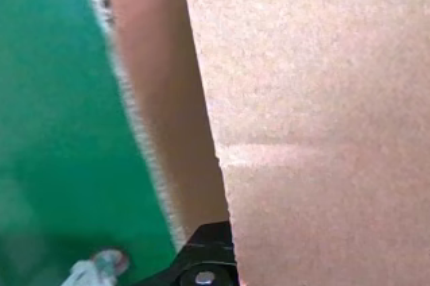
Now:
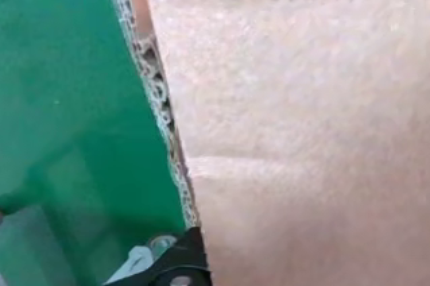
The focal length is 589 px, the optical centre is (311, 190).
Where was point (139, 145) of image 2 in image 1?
[75, 160]
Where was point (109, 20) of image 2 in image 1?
[37, 39]
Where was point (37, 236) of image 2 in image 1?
out of view
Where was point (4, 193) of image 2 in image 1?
out of view
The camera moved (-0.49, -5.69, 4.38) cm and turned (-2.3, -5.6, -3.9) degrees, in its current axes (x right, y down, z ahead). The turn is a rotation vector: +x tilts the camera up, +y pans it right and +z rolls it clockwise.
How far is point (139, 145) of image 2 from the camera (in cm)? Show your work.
Match in image 1: (75, 160)
Lens distortion: small
With the camera's turn undone = (75, 160) rotated by (2.3, 5.6, 3.9) degrees = (142, 124)
Parallax in y = 124 - 145 = -21 px
Pixels from centre = 124 - 190 = -66 px
Depth = (focal length × move down - pixels from centre × move ahead) / parallax = (589 × (-5.69) - (-66) × 4.38) / (-21) = (-3351.41 - (-289.08)) / (-21) = -3062.33 / (-21) = 145.8 cm
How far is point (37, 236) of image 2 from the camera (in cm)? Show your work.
Match in image 1: out of view, so can't triangulate
Depth by eye ≈ 188.8 cm
